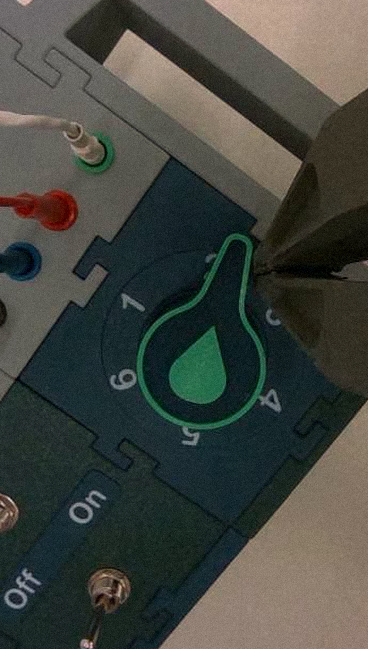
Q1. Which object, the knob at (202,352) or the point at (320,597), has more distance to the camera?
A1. the point at (320,597)

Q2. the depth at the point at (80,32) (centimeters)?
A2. about 15.2 centimeters

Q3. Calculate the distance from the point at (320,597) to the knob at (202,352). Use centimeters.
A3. about 22.8 centimeters

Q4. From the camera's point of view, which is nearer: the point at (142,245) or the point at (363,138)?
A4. the point at (363,138)

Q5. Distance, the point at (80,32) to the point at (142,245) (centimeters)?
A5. about 7.6 centimeters

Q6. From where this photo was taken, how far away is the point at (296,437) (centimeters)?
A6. about 16.8 centimeters

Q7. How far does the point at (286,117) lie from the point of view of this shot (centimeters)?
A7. about 14.9 centimeters

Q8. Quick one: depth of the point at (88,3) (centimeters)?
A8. about 14.4 centimeters

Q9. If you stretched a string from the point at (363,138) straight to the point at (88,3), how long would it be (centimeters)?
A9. about 12.1 centimeters

